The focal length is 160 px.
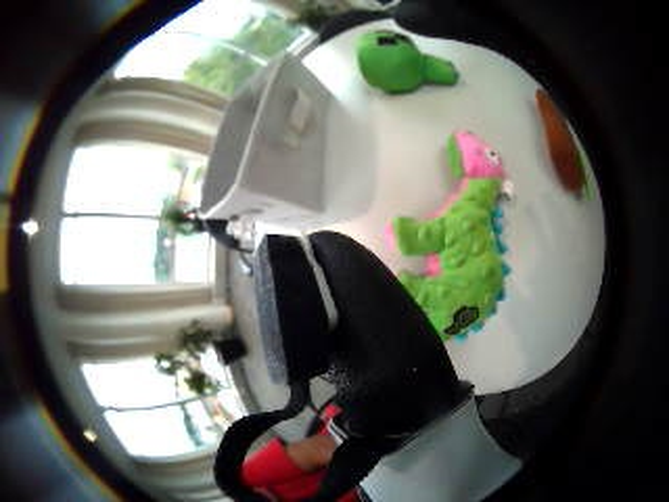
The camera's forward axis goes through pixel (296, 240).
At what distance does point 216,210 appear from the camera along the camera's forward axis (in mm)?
262

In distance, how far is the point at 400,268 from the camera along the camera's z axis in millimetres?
199
